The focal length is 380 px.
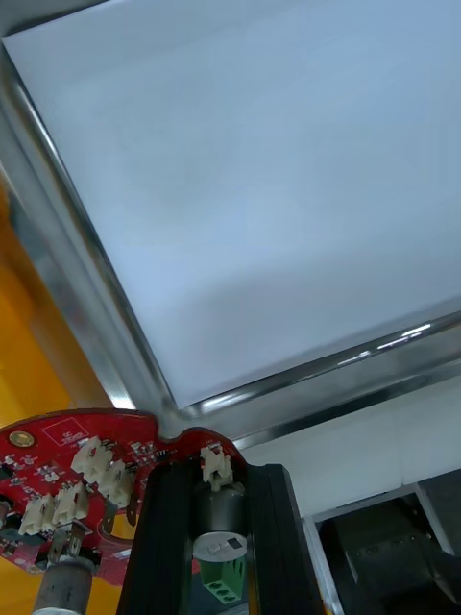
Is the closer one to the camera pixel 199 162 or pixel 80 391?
pixel 199 162

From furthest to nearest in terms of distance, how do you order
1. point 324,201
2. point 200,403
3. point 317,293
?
point 200,403 → point 317,293 → point 324,201

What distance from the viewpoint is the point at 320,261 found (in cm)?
21.8

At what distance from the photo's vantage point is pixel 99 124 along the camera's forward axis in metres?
0.18

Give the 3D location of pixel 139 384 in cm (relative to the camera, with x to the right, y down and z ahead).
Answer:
(-4.8, 5.1, 22.3)

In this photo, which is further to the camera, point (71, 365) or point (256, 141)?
point (71, 365)

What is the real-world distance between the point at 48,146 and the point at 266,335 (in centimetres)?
15.6

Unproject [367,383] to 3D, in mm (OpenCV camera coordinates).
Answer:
(89, 52, 229)

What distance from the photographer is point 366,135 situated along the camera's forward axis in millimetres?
193

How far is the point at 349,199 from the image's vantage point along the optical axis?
0.20 meters

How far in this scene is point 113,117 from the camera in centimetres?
17.7

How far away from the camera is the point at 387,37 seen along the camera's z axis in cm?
17.6

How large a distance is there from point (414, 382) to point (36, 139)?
0.794ft

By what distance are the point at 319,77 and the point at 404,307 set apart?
14.3 centimetres

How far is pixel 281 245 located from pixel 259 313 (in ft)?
0.14

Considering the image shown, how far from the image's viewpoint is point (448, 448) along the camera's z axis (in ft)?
0.98

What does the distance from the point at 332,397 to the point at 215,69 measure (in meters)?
0.19

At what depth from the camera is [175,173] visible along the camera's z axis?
19.0 cm

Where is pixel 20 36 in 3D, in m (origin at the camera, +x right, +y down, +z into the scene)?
(-0.085, -0.111, 0.159)

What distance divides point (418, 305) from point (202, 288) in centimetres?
13.8

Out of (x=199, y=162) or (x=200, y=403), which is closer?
(x=199, y=162)

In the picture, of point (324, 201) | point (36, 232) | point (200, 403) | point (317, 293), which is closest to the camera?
point (36, 232)

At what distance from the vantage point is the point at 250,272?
0.22 metres
